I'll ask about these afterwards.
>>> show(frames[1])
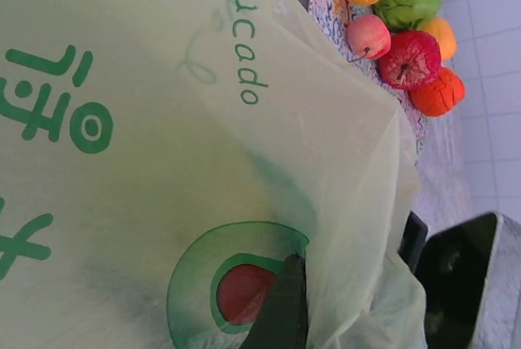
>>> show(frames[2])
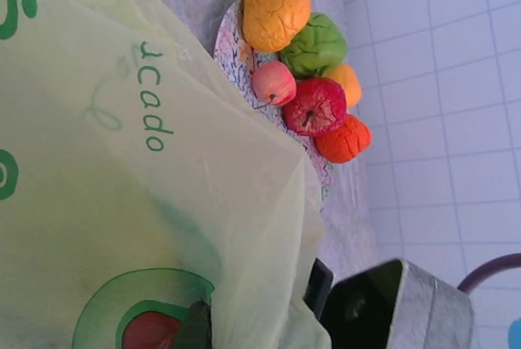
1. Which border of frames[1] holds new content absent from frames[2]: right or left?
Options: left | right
left
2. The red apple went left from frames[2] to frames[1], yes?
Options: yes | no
no
